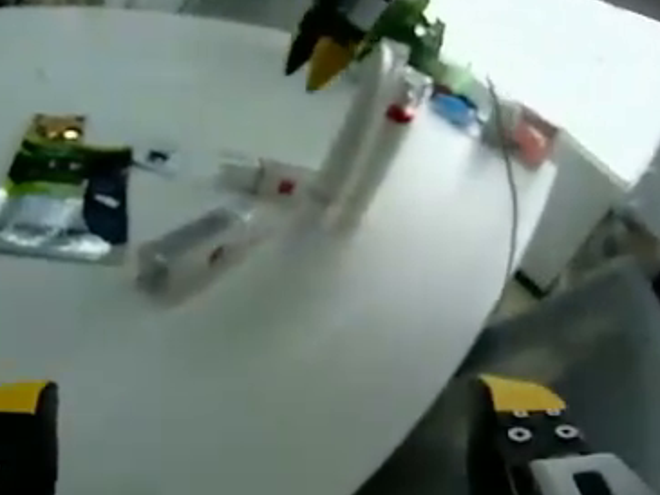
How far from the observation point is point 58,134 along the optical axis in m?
0.31

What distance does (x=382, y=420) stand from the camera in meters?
0.24

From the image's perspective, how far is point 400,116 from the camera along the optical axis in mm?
345

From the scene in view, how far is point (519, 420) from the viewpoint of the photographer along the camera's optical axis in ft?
0.26

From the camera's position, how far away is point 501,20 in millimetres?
1982

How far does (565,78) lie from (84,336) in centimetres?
259.4

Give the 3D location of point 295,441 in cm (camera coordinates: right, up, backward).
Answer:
(-1.5, -11.4, -20.5)

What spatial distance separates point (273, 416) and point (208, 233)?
0.437 ft

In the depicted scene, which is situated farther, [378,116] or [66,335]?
[378,116]

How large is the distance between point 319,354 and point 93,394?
0.15 metres

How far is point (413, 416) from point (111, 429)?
19.5 centimetres

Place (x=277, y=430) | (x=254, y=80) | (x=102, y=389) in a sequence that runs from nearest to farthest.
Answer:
(x=102, y=389) < (x=277, y=430) < (x=254, y=80)

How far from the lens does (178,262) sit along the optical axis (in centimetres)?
23.5

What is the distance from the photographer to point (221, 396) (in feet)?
0.68

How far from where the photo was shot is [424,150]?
0.75 meters

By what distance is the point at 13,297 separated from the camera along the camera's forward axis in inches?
7.00

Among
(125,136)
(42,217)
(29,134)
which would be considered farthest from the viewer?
(125,136)

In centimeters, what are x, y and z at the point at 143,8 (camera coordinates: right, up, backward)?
(-59.8, 80.7, -99.6)

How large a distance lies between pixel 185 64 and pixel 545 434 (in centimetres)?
72.7

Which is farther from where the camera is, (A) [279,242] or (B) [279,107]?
(B) [279,107]

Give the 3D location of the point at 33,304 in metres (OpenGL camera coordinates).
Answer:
(-0.179, -0.040, -0.183)

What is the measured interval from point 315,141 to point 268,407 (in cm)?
41.7

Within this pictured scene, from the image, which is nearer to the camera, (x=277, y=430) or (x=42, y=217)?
(x=277, y=430)
